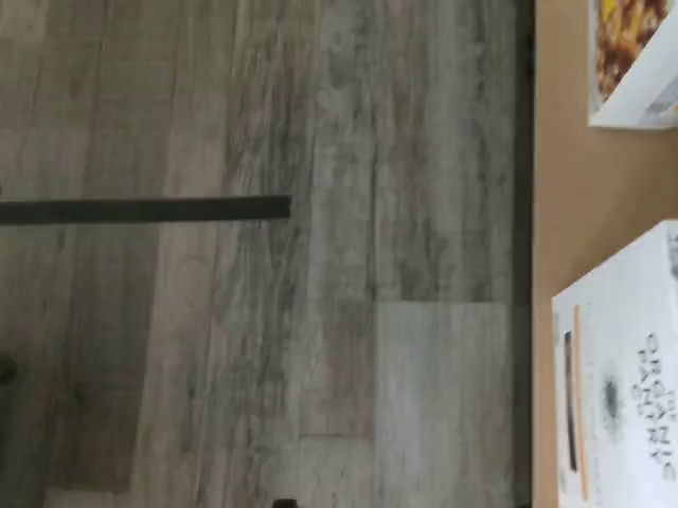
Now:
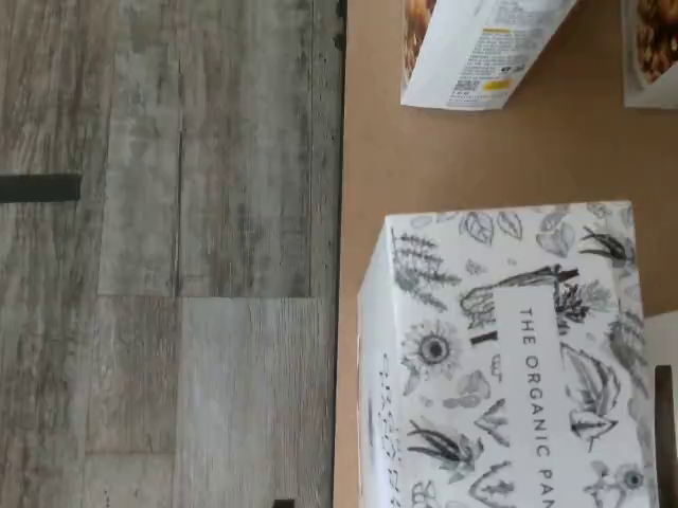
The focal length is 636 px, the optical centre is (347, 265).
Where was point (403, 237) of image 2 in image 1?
[676, 239]
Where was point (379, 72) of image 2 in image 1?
[567, 97]
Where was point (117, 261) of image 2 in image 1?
[321, 270]
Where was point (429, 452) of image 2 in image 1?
out of view
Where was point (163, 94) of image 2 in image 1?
[358, 124]
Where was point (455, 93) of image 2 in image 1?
[646, 114]
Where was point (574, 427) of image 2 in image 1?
out of view
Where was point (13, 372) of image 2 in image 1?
[238, 362]
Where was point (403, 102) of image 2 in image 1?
[592, 123]
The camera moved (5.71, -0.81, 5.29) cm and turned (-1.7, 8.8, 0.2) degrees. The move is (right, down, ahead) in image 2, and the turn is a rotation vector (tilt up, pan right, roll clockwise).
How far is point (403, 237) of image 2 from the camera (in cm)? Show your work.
Match in image 1: (676, 239)
Lens distortion: small
With the camera's turn undone = (676, 239) rotated by (1.7, -8.8, -0.2) degrees = (561, 221)
Parallax in x = 561 - 403 = 158 px
Pixels from centre = 561 - 347 = 214 px
Depth = (focal length * move right - pixels from centre * move ahead) / parallax = (636 * 5.71 - 214 * 5.29) / 158 = (3631.56 - 1132.06) / 158 = 2499.5 / 158 = 15.8 cm
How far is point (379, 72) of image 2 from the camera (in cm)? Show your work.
Match in image 1: (567, 97)
Lens distortion: small
With the camera's turn undone = (567, 97) rotated by (1.7, -8.8, -0.2) degrees = (463, 83)
Parallax in x = 463 - 379 = 84 px
Pixels from centre = 463 - 347 = 116 px
Depth = (focal length * move right - pixels from centre * move ahead) / parallax = (636 * 5.71 - 116 * 5.29) / 84 = (3631.56 - 613.64) / 84 = 3017.92 / 84 = 35.9 cm
